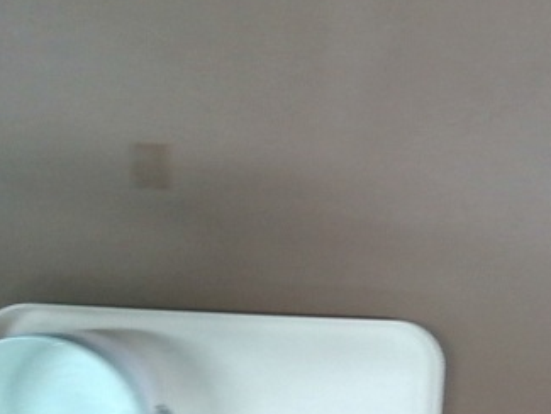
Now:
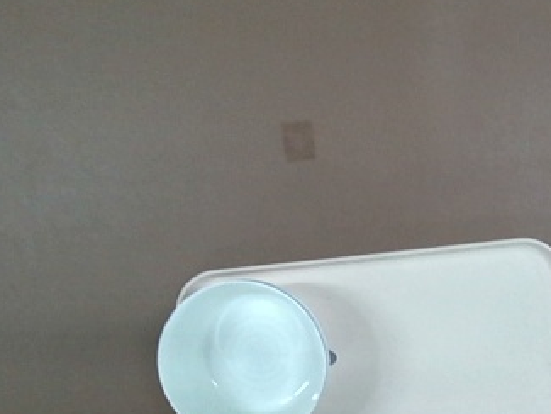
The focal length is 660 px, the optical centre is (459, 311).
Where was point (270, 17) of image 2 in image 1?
[129, 10]
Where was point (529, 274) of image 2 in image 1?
[402, 359]
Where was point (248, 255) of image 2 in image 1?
[76, 289]
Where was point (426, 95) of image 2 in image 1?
[310, 138]
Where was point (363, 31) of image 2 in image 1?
[243, 48]
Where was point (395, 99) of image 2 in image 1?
[273, 136]
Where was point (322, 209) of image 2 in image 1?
[171, 250]
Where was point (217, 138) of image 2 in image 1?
[49, 146]
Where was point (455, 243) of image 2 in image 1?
[323, 311]
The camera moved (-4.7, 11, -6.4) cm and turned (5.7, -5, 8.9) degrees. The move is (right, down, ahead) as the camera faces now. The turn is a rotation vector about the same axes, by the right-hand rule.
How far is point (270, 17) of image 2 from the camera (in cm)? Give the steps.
In image 1: (129, 10)
Lens distortion: small
With the camera's turn undone = (129, 10) rotated by (-5.7, 5, -8.9) degrees = (174, 142)
Shift in y = 142 - 17 = 125 px
Pixels from centre = 142 - 311 = -169 px
Depth = (focal length * move down - pixels from centre * move ahead) / shift = (660 * 11 - (-169) * (-6.4)) / 125 = (7260 - 1081.6) / 125 = 6178.4 / 125 = 49.4 cm
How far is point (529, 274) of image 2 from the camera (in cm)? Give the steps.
In image 1: (402, 359)
Lens distortion: small
With the camera's turn undone = (402, 359) rotated by (-5.7, 5, -8.9) degrees = (473, 429)
Shift in y = 429 - 274 = 155 px
Pixels from centre = 429 - 311 = 118 px
Depth = (focal length * move down - pixels from centre * move ahead) / shift = (660 * 11 - 118 * (-6.4)) / 155 = (7260 - (-755.2)) / 155 = 8015.2 / 155 = 51.7 cm
